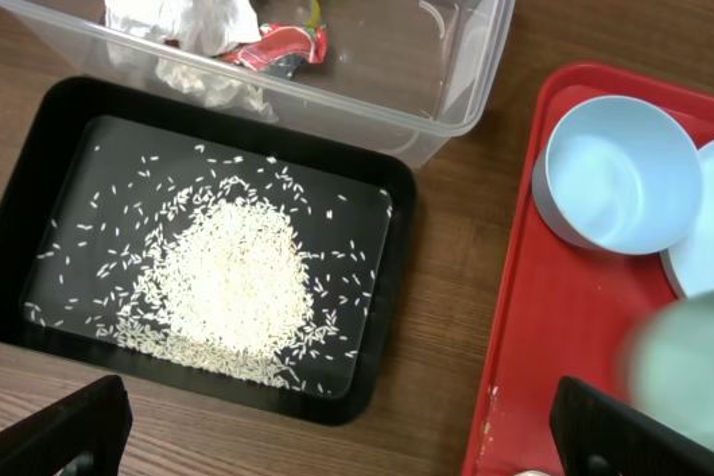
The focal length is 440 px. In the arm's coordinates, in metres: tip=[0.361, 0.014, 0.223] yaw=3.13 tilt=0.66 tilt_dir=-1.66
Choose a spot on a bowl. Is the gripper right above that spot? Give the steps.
Bowl: pixel (617, 177)
Where the gripper would land: (322, 351)
Error right in the image ≈ 0.241 m
Error up in the image ≈ 0.143 m
Image right, in the arm's axes = (cos(yaw), sin(yaw)) = (cos(3.13), sin(3.13)) = (-1.000, 0.012)
Image up, in the arm's axes = (-sin(yaw), cos(yaw)) = (-0.012, -1.000)
Move = error right * image right + error up * image up = 0.241 * (-1.000, 0.012) + 0.143 * (-0.012, -1.000) = (-0.243, -0.140) m
New position = tip + move = (0.361, 0.014) + (-0.243, -0.140) = (0.118, -0.126) m
Distance to move = sqrt((-0.243)^2 + (-0.140)^2) = 0.280 m
Lined up (within 0.02 m)? 0.280 >= 0.02, so no
